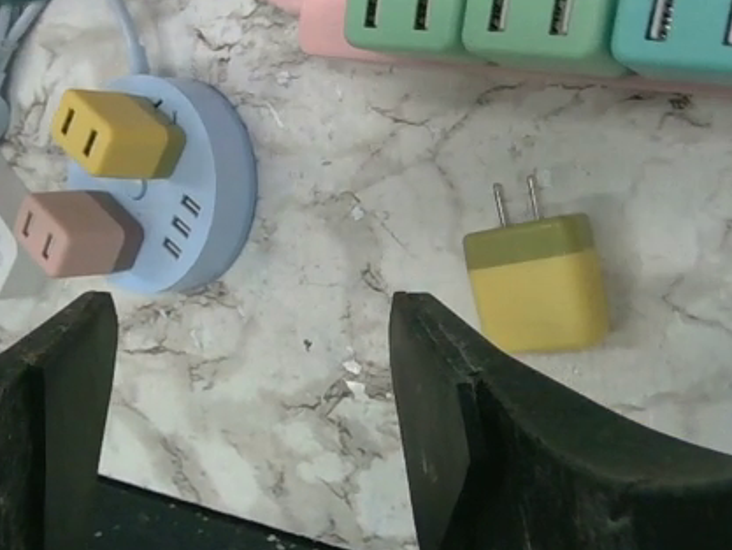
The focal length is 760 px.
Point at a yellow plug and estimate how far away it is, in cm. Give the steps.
Pixel: (529, 260)
Edge pixels: (472, 280), (595, 254)
Apparent size = sqrt((595 - 472)^2 + (280 - 254)^2) = 126 px
True size: about 4.2 cm
Distance from the camera = focal length * true size / apparent size = 760 * 4.2 / 126 = 25.3 cm
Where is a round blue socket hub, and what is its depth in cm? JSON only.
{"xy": [188, 208], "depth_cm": 35.5}
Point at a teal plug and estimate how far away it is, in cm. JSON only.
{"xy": [704, 16], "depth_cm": 18.4}
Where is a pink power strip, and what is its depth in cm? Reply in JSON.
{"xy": [318, 23], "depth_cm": 30.8}
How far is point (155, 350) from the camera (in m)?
0.413
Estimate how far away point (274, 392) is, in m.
0.364
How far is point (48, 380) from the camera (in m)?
0.102
